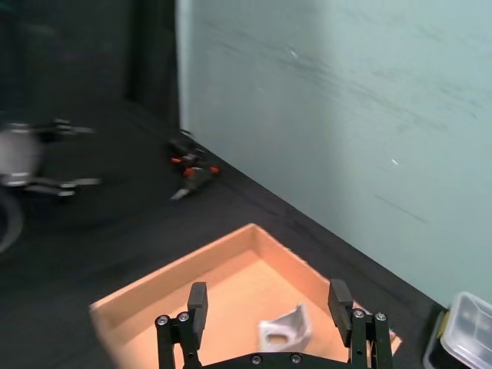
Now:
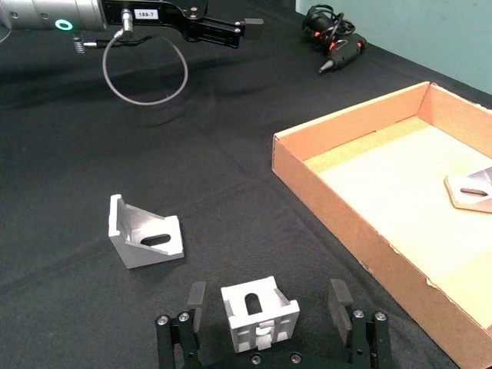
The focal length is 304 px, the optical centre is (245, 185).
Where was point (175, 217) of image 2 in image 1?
out of view
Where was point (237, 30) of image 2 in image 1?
[64, 193]
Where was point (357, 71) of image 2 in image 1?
[210, 196]
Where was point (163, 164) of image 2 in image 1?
out of view
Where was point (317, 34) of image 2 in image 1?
[174, 160]
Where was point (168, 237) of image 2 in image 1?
out of view
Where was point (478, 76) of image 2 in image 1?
[324, 181]
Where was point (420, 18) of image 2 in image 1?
[279, 130]
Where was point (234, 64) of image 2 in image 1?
[92, 189]
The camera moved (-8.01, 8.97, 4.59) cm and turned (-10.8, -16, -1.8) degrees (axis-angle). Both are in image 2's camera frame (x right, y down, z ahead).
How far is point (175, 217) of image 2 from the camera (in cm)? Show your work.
Match in image 1: out of view, so can't triangulate
Estimated depth ≈ 23.2 cm
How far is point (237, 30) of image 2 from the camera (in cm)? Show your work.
Match in image 1: (64, 193)
Lens distortion: small
Without the rotation = (64, 193) rotated by (10.8, 16, 1.8) degrees = (164, 133)
Parallax in y = 133 - 30 = 103 px
Pixels from centre = 133 - 185 = -52 px
Depth = (focal length · move down - pixels from centre · move ahead) / parallax = (304 · 8.97 - (-52) · 4.59) / 103 = (2726.88 - (-238.68)) / 103 = 2965.56 / 103 = 28.8 cm
